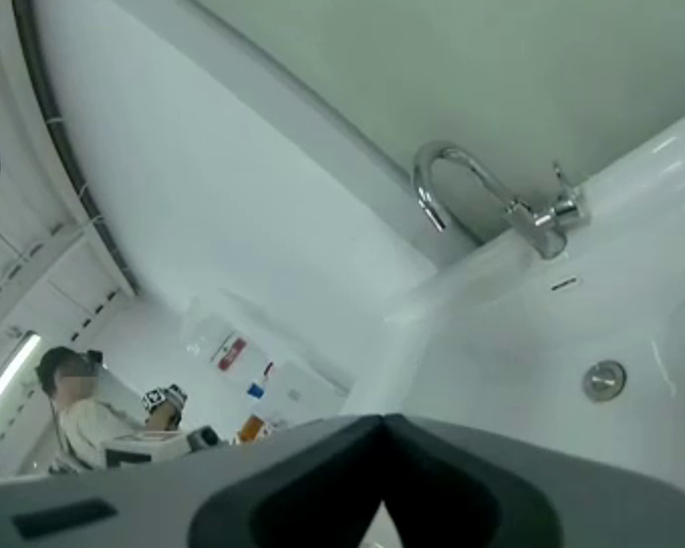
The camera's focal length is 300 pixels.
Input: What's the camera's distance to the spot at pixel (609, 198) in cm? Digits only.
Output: 33.5
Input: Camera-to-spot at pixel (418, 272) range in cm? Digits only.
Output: 69.1
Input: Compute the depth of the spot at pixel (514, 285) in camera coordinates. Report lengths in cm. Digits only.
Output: 45.2
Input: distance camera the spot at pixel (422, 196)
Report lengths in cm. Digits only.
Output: 31.4
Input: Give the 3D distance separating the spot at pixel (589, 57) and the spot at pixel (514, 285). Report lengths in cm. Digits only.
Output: 39.3
